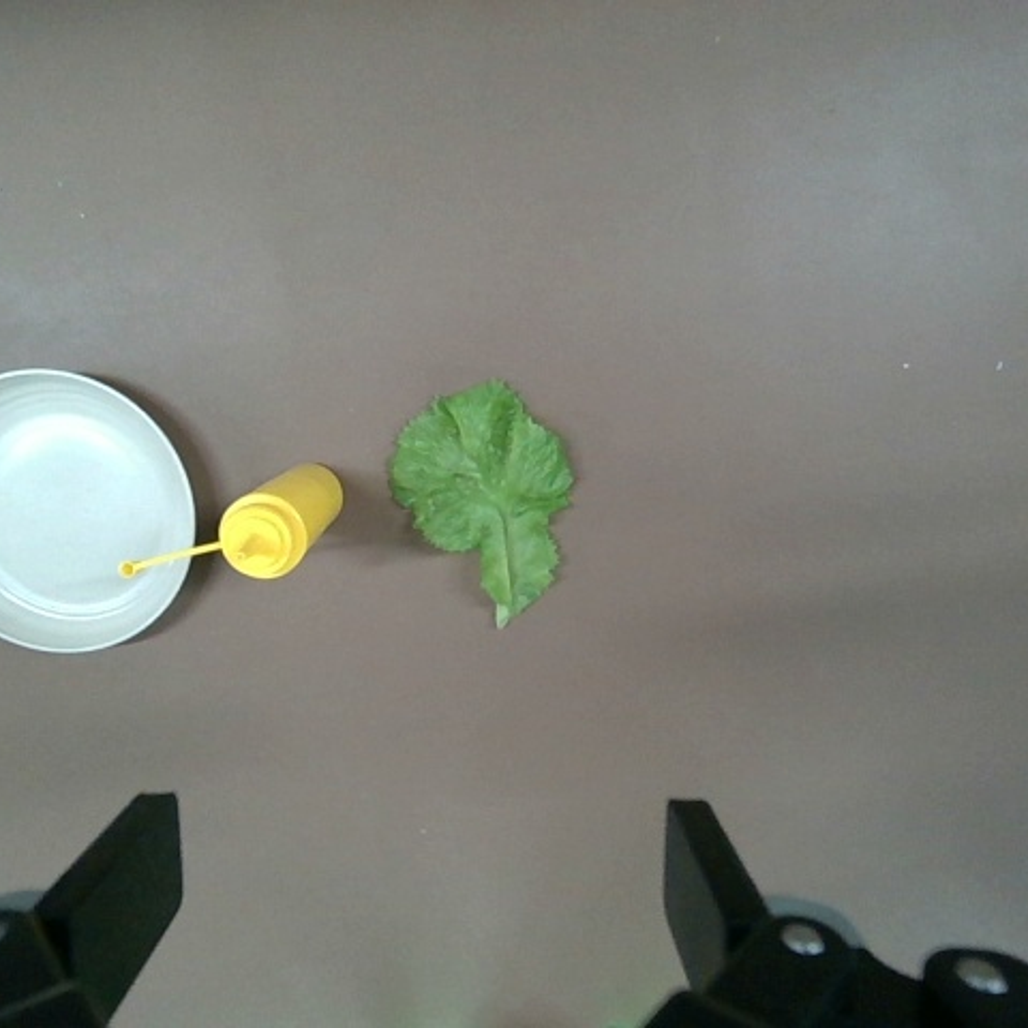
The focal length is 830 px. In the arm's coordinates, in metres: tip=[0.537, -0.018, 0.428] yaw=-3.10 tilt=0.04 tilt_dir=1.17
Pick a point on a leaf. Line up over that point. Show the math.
Leaf: at (482, 476)
Spot straight below the gripper: (474, 511)
Offset right in the image ~ 0.006 m
Offset up in the image ~ 0.024 m
Image right, in the arm's axes = (cos(yaw), sin(yaw)) = (cos(-3.10), sin(-3.10)) = (-0.999, -0.042)
Image up, in the arm's axes = (-sin(yaw), cos(yaw)) = (0.042, -0.999)
Move = offset right * image right + offset up * image up = 0.006 * (-0.999, -0.042) + 0.024 * (0.042, -0.999) = (-0.005, -0.024) m
New position = tip + move = (0.537, -0.018) + (-0.005, -0.024) = (0.532, -0.042) m
Distance to move = sqrt((-0.005)**2 + (-0.024)**2) = 0.025 m
Lined up before moving (within 0.02 m)? 0.025 >= 0.02, so no
